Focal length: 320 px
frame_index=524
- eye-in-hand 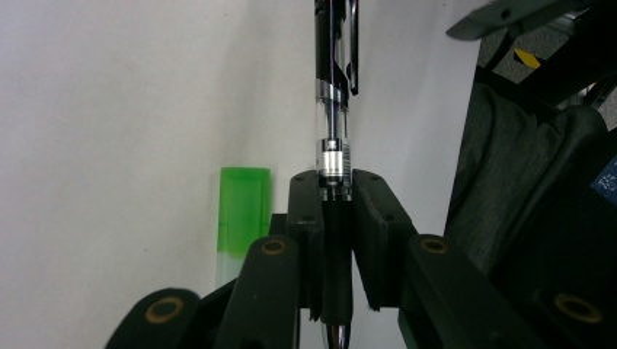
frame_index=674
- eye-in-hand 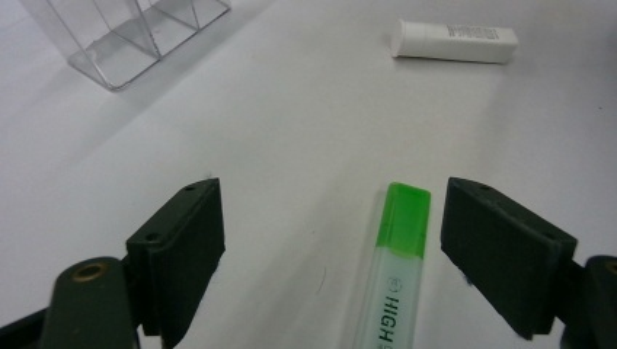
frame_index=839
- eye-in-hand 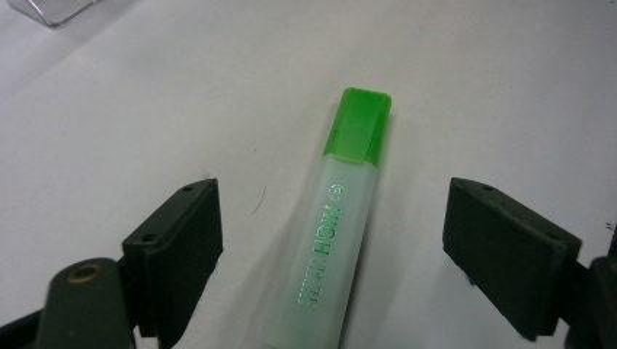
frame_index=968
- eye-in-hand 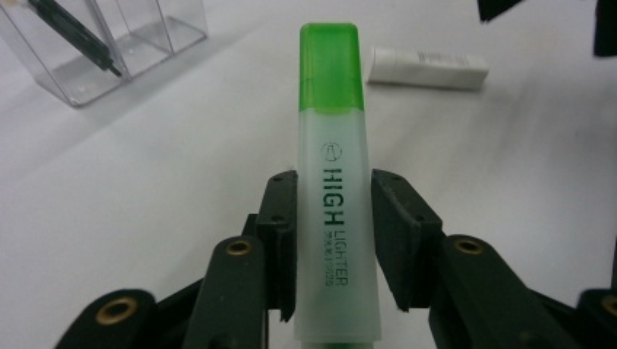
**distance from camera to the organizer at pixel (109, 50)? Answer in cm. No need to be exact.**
21 cm

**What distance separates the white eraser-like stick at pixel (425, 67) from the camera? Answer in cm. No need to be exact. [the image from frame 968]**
23 cm

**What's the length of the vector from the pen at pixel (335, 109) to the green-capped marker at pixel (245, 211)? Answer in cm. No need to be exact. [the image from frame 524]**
7 cm

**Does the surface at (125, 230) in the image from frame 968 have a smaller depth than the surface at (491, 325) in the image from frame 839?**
No

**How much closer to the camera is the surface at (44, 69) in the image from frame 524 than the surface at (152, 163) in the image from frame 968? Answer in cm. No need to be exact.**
4 cm

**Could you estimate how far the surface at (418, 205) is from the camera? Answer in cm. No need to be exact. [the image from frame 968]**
8 cm

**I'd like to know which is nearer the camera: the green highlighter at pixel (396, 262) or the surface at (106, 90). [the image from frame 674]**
The green highlighter at pixel (396, 262)

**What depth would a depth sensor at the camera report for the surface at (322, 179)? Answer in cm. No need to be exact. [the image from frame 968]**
8 cm

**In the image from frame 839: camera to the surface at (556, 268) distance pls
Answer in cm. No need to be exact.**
6 cm

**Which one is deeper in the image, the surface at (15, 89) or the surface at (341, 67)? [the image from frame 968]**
The surface at (15, 89)

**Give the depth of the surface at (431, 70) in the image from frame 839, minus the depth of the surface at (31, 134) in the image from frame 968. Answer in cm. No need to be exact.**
-3 cm

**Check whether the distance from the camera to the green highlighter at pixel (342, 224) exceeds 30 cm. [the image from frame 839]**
No

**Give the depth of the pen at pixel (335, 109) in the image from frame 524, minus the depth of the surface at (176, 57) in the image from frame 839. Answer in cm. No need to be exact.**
-10 cm

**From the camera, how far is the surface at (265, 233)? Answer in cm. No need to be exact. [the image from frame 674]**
17 cm

